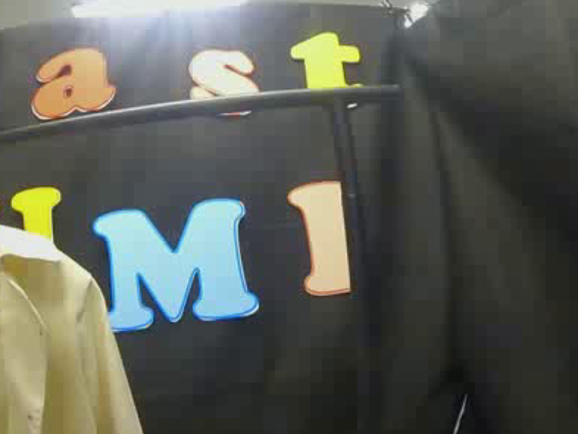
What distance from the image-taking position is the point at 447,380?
3.714ft

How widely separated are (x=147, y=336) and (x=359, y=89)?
0.814 meters

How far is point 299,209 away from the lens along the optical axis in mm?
1130

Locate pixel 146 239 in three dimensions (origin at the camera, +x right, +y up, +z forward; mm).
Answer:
(-320, -53, 1022)

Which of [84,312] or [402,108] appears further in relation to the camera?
[402,108]

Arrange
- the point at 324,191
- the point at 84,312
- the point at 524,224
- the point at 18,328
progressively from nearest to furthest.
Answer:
the point at 18,328
the point at 84,312
the point at 524,224
the point at 324,191

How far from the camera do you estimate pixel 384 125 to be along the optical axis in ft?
4.067

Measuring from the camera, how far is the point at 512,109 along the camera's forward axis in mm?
926

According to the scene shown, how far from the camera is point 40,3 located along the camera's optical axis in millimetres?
2314

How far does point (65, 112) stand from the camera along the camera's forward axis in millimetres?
1051

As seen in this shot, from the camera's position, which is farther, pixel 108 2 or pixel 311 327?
pixel 108 2

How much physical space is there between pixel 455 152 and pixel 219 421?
959 mm

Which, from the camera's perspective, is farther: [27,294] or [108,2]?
[108,2]

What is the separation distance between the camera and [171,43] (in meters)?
1.157

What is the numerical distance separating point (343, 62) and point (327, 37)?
0.101 metres

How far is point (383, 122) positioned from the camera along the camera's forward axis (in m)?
1.241

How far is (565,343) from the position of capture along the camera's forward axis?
78.5 centimetres

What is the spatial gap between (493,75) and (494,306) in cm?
59.2

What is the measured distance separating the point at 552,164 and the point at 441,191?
40.0 centimetres

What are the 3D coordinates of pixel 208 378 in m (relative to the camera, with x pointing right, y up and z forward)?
(-0.179, -0.417, 1.000)

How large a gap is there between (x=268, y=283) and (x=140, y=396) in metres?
0.421

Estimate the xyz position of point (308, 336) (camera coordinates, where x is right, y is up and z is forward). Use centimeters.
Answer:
(5.0, -31.7, 108.0)

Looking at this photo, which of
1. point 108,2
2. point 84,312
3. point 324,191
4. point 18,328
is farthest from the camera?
point 108,2
